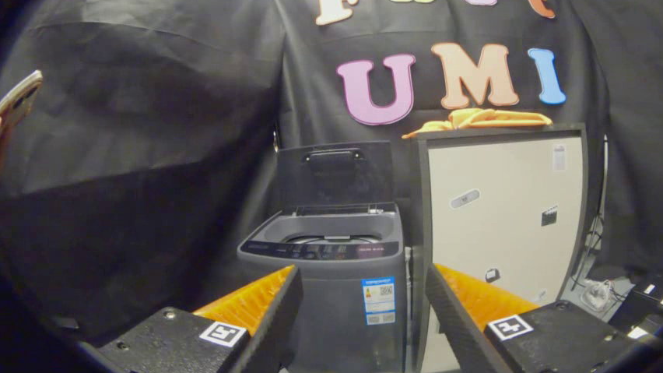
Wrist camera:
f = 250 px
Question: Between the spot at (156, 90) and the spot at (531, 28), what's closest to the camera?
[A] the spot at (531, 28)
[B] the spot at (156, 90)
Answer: [B]

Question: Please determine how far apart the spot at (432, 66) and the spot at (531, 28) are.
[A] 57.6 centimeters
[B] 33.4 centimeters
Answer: [A]

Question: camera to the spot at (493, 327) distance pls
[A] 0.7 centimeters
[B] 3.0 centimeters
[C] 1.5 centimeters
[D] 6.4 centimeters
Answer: [D]

